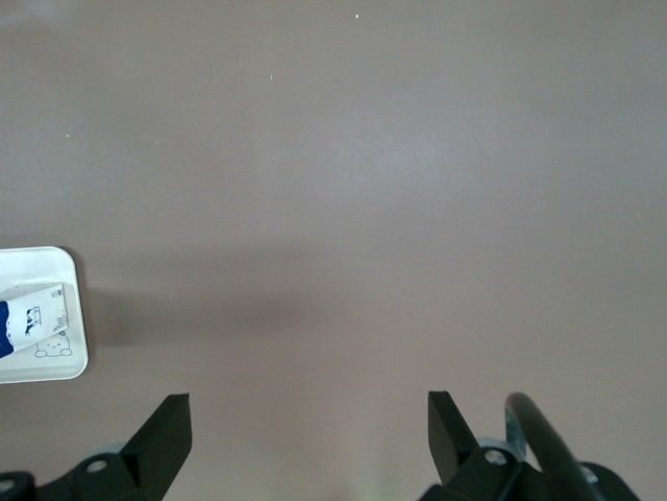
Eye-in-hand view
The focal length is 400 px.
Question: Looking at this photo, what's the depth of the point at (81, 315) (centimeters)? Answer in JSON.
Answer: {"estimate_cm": 65.3}

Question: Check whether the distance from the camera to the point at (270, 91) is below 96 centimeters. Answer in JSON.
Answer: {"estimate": true}

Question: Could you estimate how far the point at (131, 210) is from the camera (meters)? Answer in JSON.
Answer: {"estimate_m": 0.638}

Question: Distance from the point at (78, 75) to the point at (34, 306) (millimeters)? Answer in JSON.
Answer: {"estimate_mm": 351}

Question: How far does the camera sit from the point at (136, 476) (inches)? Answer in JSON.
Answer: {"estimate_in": 4.4}

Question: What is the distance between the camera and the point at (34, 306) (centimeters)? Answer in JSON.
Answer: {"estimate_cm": 58.2}

